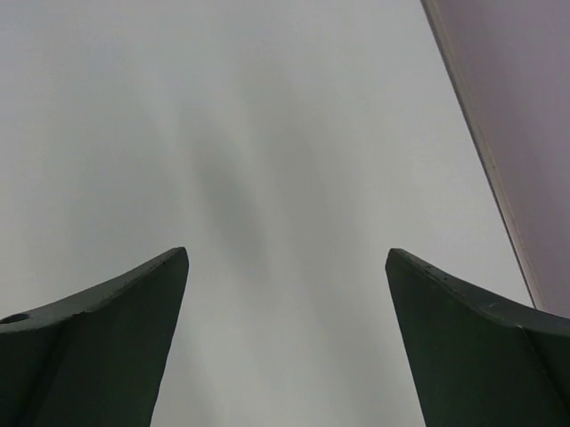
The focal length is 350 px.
Of the pair the spot at pixel 176,25 and the spot at pixel 479,133, the one farther out is the spot at pixel 479,133.
The spot at pixel 251,160 lies at roughly 13.2 inches from the camera.
The spot at pixel 130,289 and the spot at pixel 355,328 are 10.7 inches apart.
